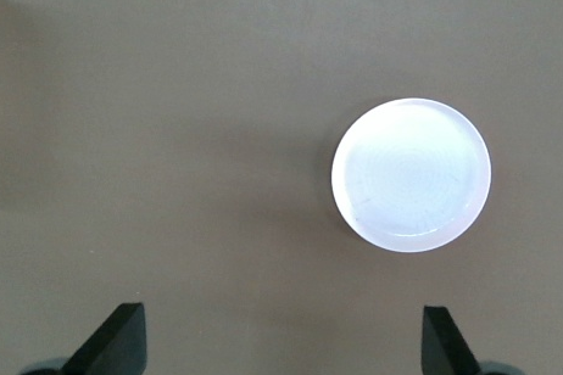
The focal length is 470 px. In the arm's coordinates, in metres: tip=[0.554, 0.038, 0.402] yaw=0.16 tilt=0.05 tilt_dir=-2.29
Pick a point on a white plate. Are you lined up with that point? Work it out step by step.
White plate: at (410, 179)
Going straight down, the gripper lands at: (319, 146)
Error right in the image ≈ 0.108 m
Error up in the image ≈ -0.042 m
Image right, in the arm's axes = (cos(yaw), sin(yaw)) = (cos(0.16), sin(0.16)) = (0.987, 0.159)
Image up, in the arm's axes = (-sin(yaw), cos(yaw)) = (-0.159, 0.987)
Move = error right * image right + error up * image up = 0.108 * (0.987, 0.159) + (-0.042) * (-0.159, 0.987) = (0.113, -0.024) m
New position = tip + move = (0.554, 0.038) + (0.113, -0.024) = (0.667, 0.014) m
Distance to move = sqrt(0.113^2 + (-0.024)^2) = 0.116 m
Lined up (within 0.02 m)? 0.116 >= 0.02, so no
